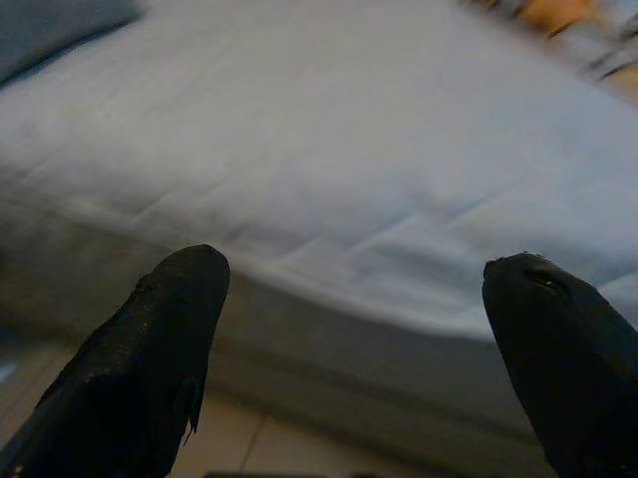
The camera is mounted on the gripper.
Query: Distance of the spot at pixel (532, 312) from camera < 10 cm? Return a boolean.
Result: true
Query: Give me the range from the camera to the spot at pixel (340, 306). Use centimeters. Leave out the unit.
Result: 40.5
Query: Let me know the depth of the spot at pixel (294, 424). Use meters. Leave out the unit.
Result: 0.793
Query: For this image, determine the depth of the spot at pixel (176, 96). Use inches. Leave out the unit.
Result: 21.5
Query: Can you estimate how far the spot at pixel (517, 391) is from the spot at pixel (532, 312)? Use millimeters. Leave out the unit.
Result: 18
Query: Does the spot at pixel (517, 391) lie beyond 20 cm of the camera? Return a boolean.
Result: false
